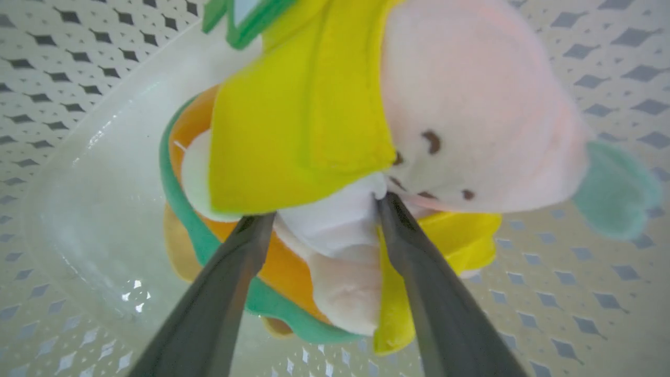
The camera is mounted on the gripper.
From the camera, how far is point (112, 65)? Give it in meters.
Somewhere near 0.126 meters.

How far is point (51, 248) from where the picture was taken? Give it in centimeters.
13.6 centimeters from the camera.

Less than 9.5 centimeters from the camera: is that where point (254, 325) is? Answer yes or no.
no

